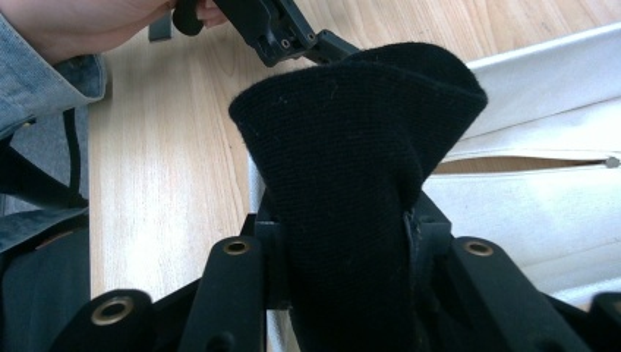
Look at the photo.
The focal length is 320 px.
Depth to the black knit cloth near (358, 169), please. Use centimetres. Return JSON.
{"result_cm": 6.9}
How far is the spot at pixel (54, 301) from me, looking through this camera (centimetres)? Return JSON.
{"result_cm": 28.2}
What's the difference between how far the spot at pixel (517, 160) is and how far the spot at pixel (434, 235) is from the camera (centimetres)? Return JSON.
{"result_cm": 14.3}
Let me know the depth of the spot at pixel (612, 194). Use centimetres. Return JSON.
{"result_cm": 20.0}
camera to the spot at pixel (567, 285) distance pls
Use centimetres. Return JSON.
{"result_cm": 19.4}
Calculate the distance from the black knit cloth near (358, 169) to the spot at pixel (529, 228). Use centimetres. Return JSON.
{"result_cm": 18.6}
